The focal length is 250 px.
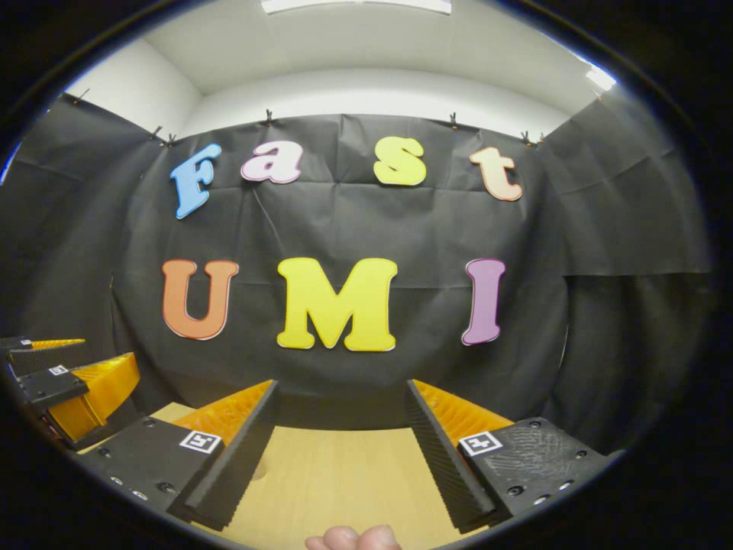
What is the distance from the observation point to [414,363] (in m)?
0.685

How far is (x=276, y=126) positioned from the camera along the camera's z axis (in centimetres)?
78.2

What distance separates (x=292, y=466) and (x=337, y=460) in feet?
0.433

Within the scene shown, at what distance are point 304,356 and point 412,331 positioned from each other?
32.9 centimetres

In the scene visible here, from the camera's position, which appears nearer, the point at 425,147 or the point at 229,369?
the point at 229,369

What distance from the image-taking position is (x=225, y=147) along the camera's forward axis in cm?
75.4

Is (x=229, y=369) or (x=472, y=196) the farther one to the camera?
(x=472, y=196)

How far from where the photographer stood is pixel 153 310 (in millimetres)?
644

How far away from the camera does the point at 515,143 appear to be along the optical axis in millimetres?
818

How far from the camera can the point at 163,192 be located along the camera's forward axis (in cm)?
71.2

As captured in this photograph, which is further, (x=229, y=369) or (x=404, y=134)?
(x=404, y=134)

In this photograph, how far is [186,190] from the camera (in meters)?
0.709

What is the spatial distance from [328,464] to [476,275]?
2.513 ft

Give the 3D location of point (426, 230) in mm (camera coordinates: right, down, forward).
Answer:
(189, -158, 749)

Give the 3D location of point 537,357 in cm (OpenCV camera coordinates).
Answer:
(63.2, 32.7, 69.6)

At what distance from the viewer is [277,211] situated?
0.725 meters

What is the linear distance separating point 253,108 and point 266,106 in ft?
0.249

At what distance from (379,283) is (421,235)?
21.5 centimetres

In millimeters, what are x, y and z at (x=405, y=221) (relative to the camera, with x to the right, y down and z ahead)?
(122, -188, 752)

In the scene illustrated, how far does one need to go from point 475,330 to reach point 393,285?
30.8 centimetres

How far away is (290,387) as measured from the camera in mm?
653
